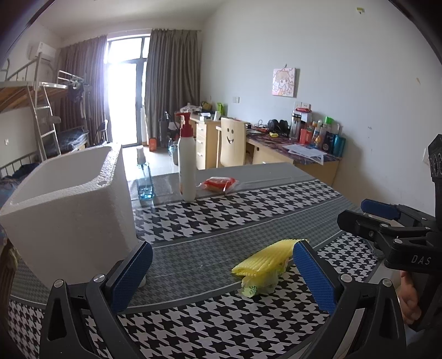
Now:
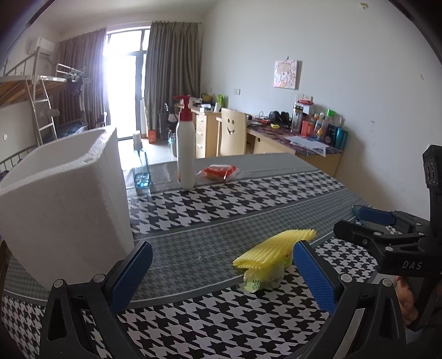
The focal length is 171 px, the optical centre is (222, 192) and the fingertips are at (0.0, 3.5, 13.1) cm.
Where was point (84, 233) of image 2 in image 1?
[98, 245]
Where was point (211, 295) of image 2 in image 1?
[212, 299]
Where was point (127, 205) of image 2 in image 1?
[132, 217]
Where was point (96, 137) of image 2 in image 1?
[104, 156]
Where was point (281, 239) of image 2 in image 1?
[276, 248]
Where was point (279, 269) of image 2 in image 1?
[273, 277]
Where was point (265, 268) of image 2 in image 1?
[261, 275]
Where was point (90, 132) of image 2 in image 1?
[97, 148]
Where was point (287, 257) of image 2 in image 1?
[281, 265]
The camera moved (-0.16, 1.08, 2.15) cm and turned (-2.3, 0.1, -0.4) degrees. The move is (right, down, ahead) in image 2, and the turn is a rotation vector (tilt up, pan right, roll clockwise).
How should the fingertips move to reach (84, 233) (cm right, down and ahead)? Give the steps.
In image 1: (98, 245)
Lens distortion: too large to triangulate
Depth by eye ≈ 11.5 cm
Right of the camera ≈ -12.6 cm
Down from the camera ≈ 3.7 cm
Offset = (right, down, depth) − fingertips = (-12.6, 3.7, 11.5) − (0.0, 3.5, 13.1) = (-12.6, 0.2, -1.6) cm
Between the fingers? no
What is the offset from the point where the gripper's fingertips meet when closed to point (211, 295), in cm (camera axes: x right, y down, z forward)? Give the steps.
In image 1: (212, 299)
Lens distortion: too large to triangulate
Depth by eye ≈ 18.0 cm
Right of the camera ≈ -1.3 cm
Down from the camera ≈ 12.5 cm
Offset = (right, down, depth) − fingertips = (-1.3, 12.5, 18.0) − (0.0, 3.5, 13.1) = (-1.3, 9.0, 4.9) cm
Between the fingers? no
